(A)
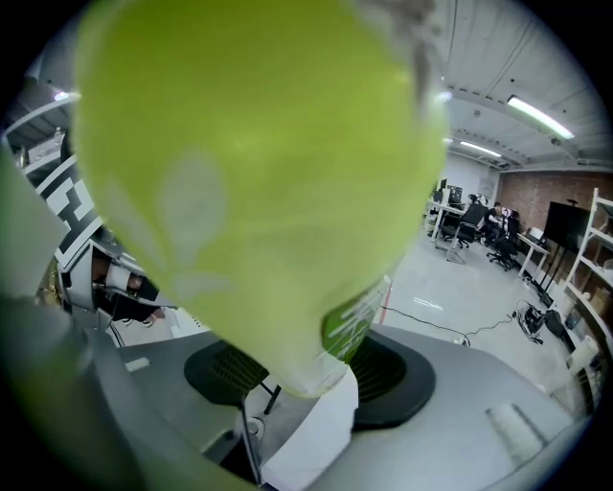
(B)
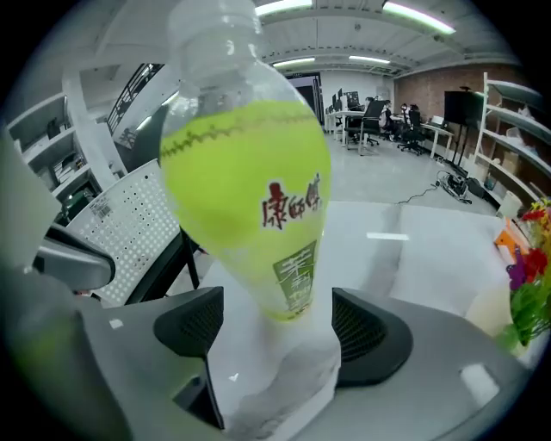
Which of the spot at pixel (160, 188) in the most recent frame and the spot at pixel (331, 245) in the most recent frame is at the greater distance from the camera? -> the spot at pixel (160, 188) in the most recent frame
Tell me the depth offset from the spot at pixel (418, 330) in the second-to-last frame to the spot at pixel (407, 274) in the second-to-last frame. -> 2.1 ft
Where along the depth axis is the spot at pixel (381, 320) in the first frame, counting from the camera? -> 3.1 ft
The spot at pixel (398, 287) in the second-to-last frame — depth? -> 4.1 ft
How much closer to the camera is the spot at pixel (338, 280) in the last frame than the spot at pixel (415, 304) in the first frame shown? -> 2.9 ft
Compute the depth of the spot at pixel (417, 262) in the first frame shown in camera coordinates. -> 5.5 ft
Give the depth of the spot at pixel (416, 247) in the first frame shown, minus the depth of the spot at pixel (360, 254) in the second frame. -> 6.2 ft
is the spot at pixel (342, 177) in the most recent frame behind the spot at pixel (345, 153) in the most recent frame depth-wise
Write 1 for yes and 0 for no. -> 0
